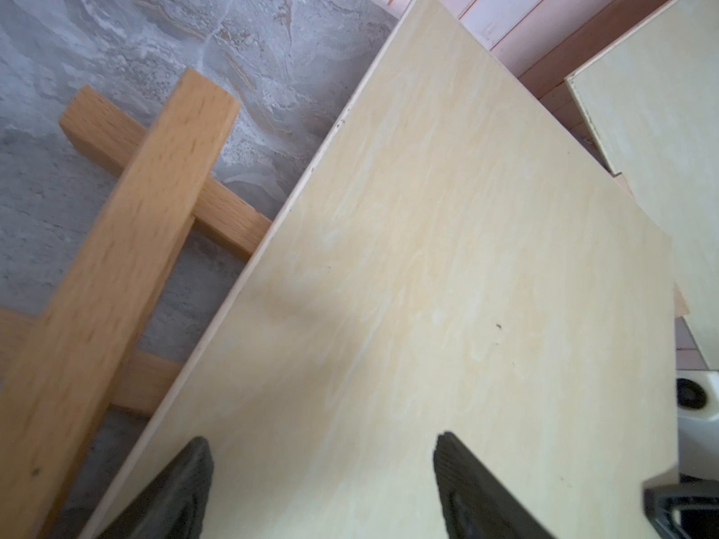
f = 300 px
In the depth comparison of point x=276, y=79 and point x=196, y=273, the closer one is point x=196, y=273.
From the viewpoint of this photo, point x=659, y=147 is 32cm away.
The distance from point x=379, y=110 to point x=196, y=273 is 11cm.
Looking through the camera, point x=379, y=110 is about 15cm away.
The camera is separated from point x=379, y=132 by 15cm.
